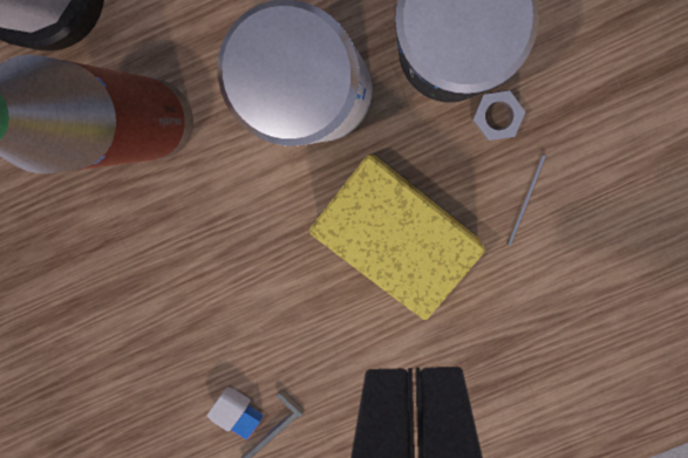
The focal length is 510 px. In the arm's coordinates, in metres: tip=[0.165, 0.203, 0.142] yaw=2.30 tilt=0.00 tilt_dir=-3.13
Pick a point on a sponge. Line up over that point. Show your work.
Sponge: pixel (397, 237)
Where the gripper would land: (409, 244)
Error right in the image: about -0.007 m
Error up in the image: about 0.005 m
Image right, in the arm's axes = (cos(yaw), sin(yaw)) = (cos(2.30), sin(2.30)) = (-0.666, 0.746)
Image up, in the arm's axes = (-sin(yaw), cos(yaw)) = (-0.746, -0.666)
Move = error right * image right + error up * image up = -0.007 * (-0.666, 0.746) + 0.005 * (-0.746, -0.666) = (0.001, -0.009) m
Target = tip + move = (0.165, 0.203) + (0.001, -0.009) = (0.166, 0.194) m
Length of the move = sqrt(0.001^2 + (-0.009)^2) = 0.009 m
Lined up already (within 0.02 m)? 0.009 < 0.02, so yes
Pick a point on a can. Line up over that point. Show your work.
Can: pixel (293, 74)
Where the gripper would land: (409, 244)
Error right in the image: about -0.057 m
Error up in the image: about 0.109 m
Image right, in the arm's axes = (cos(yaw), sin(yaw)) = (cos(2.30), sin(2.30)) = (-0.666, 0.746)
Image up, in the arm's axes = (-sin(yaw), cos(yaw)) = (-0.746, -0.666)
Move = error right * image right + error up * image up = -0.057 * (-0.666, 0.746) + 0.109 * (-0.746, -0.666) = (-0.043, -0.115) m
Target = tip + move = (0.165, 0.203) + (-0.043, -0.115) = (0.122, 0.088) m
Length of the move = sqrt((-0.043)^2 + (-0.115)^2) = 0.123 m
Lined up already (within 0.02 m)? 0.123 >= 0.02, so no
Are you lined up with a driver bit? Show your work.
Driver bit: pixel (526, 199)
Where the gripper would land: (409, 244)
Error right in the image: about 0.090 m
Error up in the image: about 0.024 m
Image right, in the arm's axes = (cos(yaw), sin(yaw)) = (cos(2.30), sin(2.30)) = (-0.666, 0.746)
Image up, in the arm's axes = (-sin(yaw), cos(yaw)) = (-0.746, -0.666)
Move = error right * image right + error up * image up = 0.090 * (-0.666, 0.746) + 0.024 * (-0.746, -0.666) = (-0.078, 0.051) m
Target = tip + move = (0.165, 0.203) + (-0.078, 0.051) = (0.087, 0.254) m
Length of the move = sqrt((-0.078)^2 + 0.051^2) = 0.093 m
Lined up (within 0.02 m)? 0.093 >= 0.02, so no
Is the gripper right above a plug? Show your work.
Plug: pixel (234, 414)
Where the gripper would land: (409, 244)
Error right in the image: about -0.140 m
Error up in the image: about -0.137 m
Image right, in the arm's axes = (cos(yaw), sin(yaw)) = (cos(2.30), sin(2.30)) = (-0.666, 0.746)
Image up, in the arm's axes = (-sin(yaw), cos(yaw)) = (-0.746, -0.666)
Move = error right * image right + error up * image up = -0.140 * (-0.666, 0.746) + (-0.137) * (-0.746, -0.666) = (0.195, -0.013) m
Target = tip + move = (0.165, 0.203) + (0.195, -0.013) = (0.360, 0.190) m
Length of the move = sqrt(0.195^2 + (-0.013)^2) = 0.195 m
Lined up (within 0.02 m)? 0.195 >= 0.02, so no
